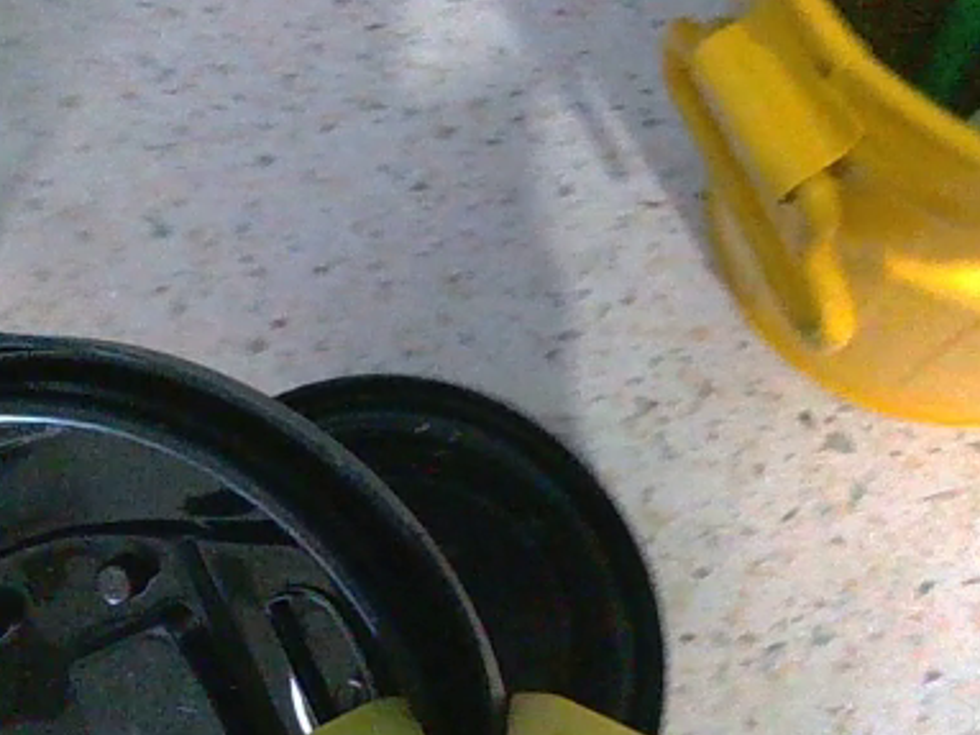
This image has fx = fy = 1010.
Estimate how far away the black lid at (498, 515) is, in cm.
15.5
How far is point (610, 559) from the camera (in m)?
0.15
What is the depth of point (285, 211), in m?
0.22
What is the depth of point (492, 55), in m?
0.21
